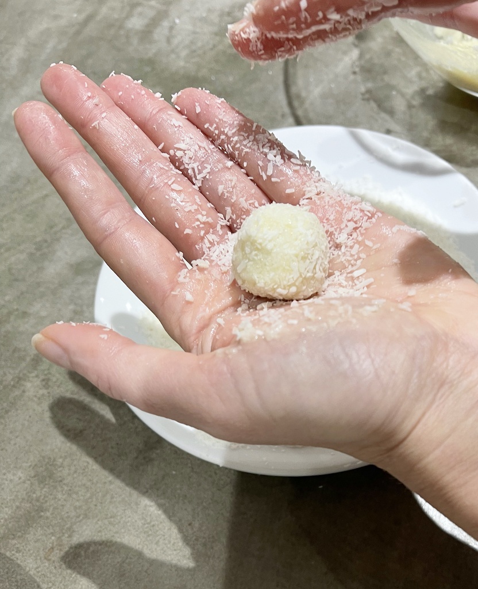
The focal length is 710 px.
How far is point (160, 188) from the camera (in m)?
0.236
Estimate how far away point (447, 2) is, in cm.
16.9
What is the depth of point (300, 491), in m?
0.239
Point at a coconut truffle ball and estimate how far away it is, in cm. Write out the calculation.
Location: (281, 253)
Endpoints: (243, 222), (321, 285)
Apparent size = √((321 - 243)² + (285 - 222)²) = 100 px
Real size ≈ 2.9 cm
Depth = focal length · real size / apparent size = 710 · 2.9 / 100 = 20.6 cm
